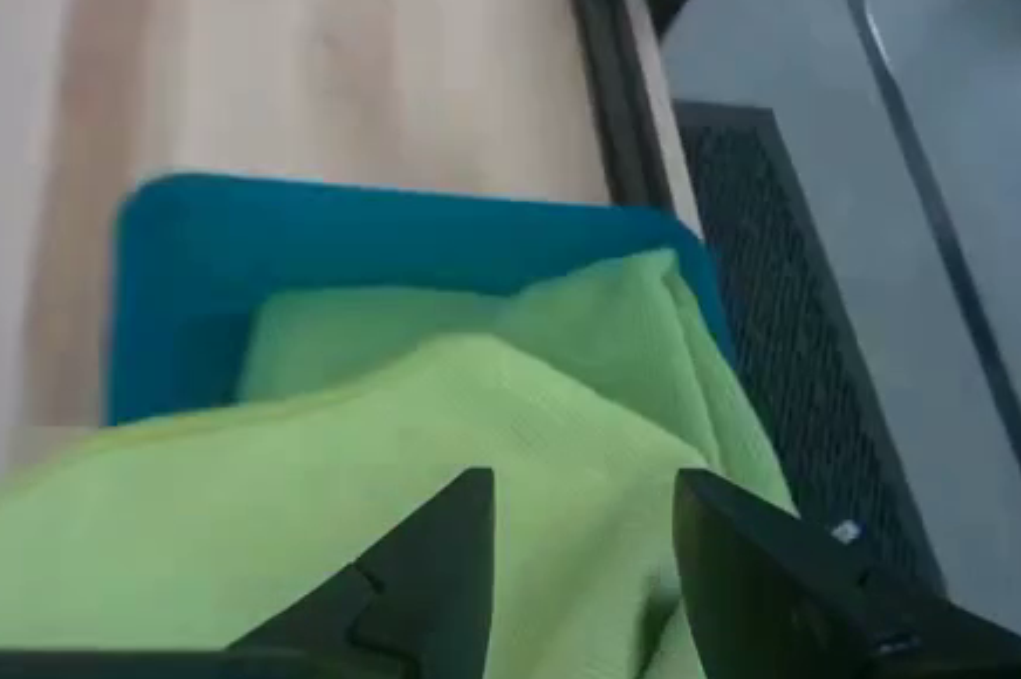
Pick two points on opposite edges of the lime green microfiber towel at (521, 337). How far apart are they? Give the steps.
True size: about 14.6 cm
Edges: (292, 292), (735, 380)
Size in pixels = sqrt((735 - 292)^2 + (380 - 292)^2) = 452 px
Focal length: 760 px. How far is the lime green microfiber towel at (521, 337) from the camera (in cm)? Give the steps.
Depth = focal length * true size / size in pixels = 760 * 14.6 / 452 = 24.5 cm
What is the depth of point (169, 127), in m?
0.290
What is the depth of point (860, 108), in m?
1.832
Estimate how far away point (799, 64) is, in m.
1.820
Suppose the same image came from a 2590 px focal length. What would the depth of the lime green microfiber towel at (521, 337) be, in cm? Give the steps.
Depth = focal length * true size / size in pixels = 2590 * 14.6 / 452 = 83.7 cm
